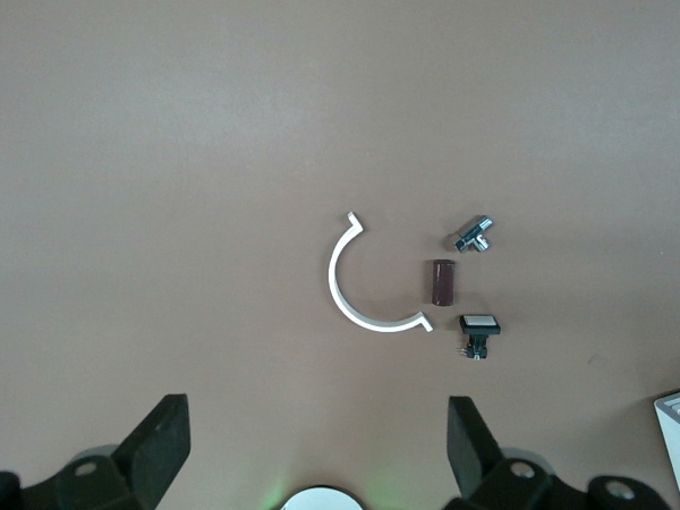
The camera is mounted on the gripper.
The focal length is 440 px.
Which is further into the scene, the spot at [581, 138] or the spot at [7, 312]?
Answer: The spot at [7, 312].
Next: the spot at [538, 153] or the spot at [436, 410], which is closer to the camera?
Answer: The spot at [538, 153].
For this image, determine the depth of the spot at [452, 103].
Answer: 57.6 cm.
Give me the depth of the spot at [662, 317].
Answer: 61.8 cm.
